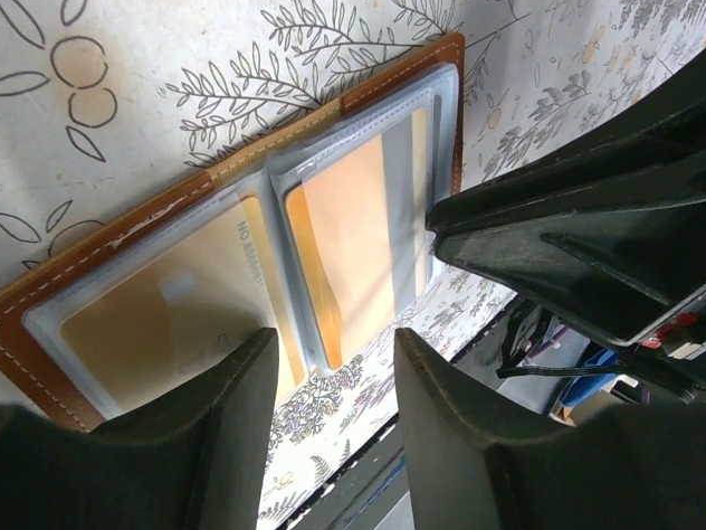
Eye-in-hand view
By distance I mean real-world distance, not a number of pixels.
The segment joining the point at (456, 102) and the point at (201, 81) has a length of 94 millimetres.
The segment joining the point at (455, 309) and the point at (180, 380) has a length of 185 millimetres.
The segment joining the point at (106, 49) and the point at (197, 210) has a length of 38 millimetres.
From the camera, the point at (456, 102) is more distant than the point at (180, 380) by 35 millimetres.
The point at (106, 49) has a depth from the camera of 87 millimetres.
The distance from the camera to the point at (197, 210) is 112 millimetres.
